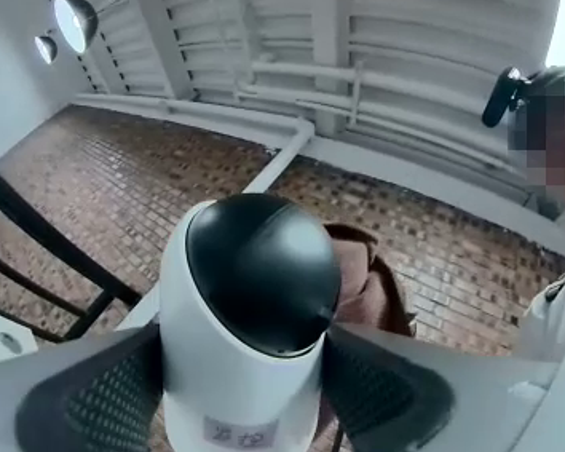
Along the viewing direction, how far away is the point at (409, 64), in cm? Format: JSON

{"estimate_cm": 139.4}

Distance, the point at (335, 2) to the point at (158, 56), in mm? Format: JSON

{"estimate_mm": 1949}

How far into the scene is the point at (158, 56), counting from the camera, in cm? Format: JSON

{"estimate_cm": 200.3}

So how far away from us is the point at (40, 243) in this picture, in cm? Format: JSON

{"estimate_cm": 62.3}

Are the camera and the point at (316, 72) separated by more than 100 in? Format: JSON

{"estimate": false}

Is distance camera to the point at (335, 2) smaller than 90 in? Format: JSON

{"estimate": true}

